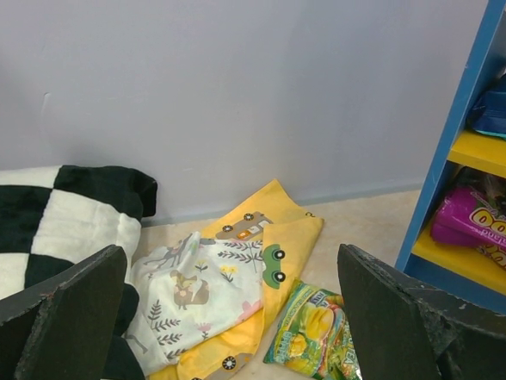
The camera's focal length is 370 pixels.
Which way should the purple candy bag at pixel [499, 217] slide to get closer to the centre of the photo, left or right? -> left
Which way does the pillow at pixel [8, 226] travel if it's shoved outward, away from the photo's middle, left or right? -> left
If a marble started at the pillow at pixel [8, 226] and rolled straight toward the left edge of the photo, would it cross the photo's centre line? -> no
